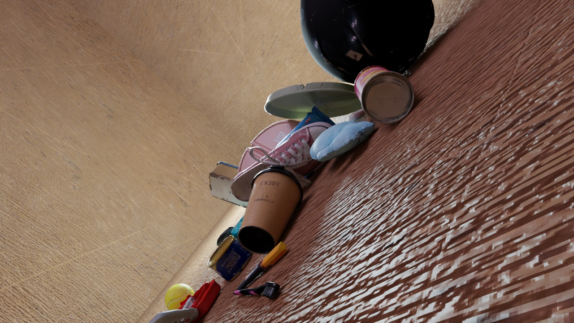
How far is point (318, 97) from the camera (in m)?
0.901
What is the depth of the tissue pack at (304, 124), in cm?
87.3
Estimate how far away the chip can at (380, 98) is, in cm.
63.7
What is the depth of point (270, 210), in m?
0.630
